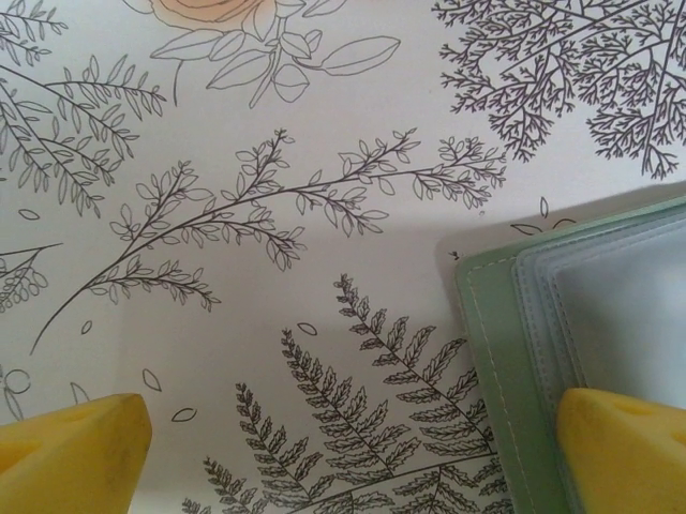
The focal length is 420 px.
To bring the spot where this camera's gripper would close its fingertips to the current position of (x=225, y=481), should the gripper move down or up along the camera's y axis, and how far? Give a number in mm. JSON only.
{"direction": "down", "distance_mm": 23}

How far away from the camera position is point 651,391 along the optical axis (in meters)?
0.098

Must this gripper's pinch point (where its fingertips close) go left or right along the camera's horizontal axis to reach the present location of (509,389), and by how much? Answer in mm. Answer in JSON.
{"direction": "right", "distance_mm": 38}

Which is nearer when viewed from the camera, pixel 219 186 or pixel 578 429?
pixel 578 429

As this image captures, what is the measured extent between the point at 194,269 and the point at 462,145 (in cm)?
7.5

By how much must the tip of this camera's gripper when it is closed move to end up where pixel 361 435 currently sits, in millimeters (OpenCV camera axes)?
(2, 10, 10)

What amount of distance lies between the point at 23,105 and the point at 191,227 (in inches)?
2.25

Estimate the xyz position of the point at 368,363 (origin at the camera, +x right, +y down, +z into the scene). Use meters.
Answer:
(0.005, 0.026, 0.104)

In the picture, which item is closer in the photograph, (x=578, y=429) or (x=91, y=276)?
(x=578, y=429)

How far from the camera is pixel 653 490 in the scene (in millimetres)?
67

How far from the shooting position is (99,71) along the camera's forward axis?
10.9 cm

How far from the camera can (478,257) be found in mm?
103

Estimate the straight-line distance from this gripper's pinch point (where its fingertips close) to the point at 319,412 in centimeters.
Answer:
1.4

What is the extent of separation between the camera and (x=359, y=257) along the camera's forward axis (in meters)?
0.105

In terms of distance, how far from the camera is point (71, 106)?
11.0 centimetres

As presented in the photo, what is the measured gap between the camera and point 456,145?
0.340 feet

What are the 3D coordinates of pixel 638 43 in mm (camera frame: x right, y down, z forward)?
(72, -53, 102)

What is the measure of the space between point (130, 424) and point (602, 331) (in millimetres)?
109

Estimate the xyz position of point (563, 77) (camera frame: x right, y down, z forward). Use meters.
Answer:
(0.054, -0.045, 0.103)

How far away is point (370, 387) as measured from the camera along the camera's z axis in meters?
0.104

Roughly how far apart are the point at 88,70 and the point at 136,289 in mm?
60

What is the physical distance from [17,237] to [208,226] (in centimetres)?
5.2

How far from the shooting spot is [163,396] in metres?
0.107

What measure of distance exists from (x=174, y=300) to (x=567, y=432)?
98 mm
